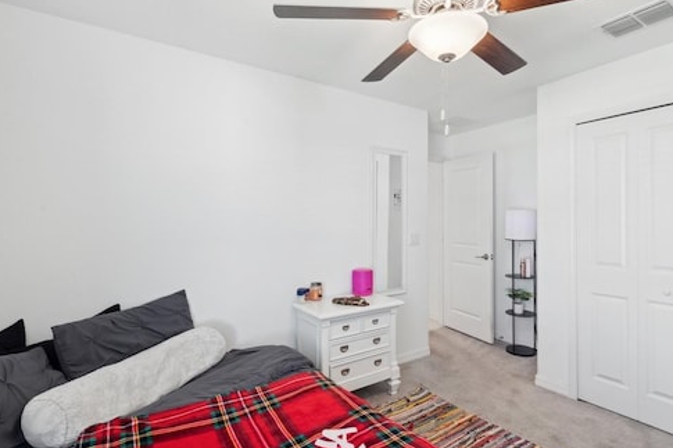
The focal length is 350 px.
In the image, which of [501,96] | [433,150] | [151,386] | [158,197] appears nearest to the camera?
[151,386]

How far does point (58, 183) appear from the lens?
212 cm

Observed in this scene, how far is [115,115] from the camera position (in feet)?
7.40

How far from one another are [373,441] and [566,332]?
2189 mm

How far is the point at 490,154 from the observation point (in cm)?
389

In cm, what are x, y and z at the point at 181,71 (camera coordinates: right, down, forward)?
(-102, -102, 244)

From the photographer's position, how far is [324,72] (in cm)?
273

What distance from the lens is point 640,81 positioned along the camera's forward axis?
2186mm

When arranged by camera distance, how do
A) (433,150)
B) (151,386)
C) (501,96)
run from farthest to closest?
(433,150) > (501,96) > (151,386)

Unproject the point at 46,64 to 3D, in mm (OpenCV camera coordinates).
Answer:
(-1579, -882, 2093)

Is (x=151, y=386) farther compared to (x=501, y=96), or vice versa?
(x=501, y=96)

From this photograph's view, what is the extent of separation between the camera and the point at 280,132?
2813 millimetres

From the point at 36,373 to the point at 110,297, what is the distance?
658mm

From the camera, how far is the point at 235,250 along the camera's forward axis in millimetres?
2641

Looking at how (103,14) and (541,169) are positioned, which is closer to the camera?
(103,14)

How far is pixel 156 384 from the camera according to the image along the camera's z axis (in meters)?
1.79

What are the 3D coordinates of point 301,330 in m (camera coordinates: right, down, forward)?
(-0.25, 0.83, 2.76)

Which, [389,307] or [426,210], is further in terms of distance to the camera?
[426,210]

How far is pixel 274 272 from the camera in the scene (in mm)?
2787

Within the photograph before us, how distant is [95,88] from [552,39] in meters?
2.80

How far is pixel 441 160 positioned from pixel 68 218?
3.86 m

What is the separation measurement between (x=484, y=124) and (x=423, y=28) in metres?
3.09

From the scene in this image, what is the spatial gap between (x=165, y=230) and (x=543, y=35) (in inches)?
106
